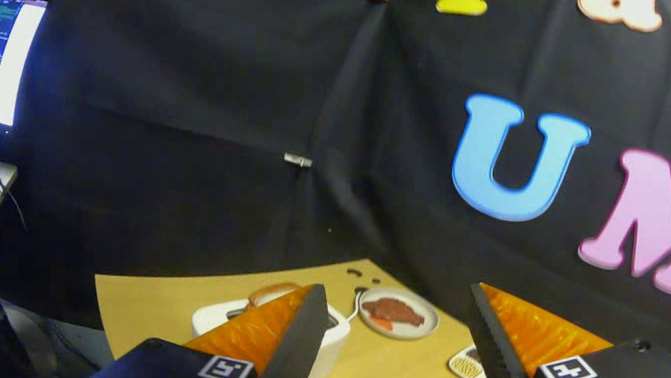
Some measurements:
Q: Is the surface at 400,111 nearer to the camera than the surface at 282,178, or the other way round?
A: surface at 400,111
Q: At which pixel can you see a white toaster, and how far away, in mm? It may not be in the frame, in which case answer "N/A".
A: 332,347, 410 millimeters
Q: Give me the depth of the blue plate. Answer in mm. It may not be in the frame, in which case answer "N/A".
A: N/A
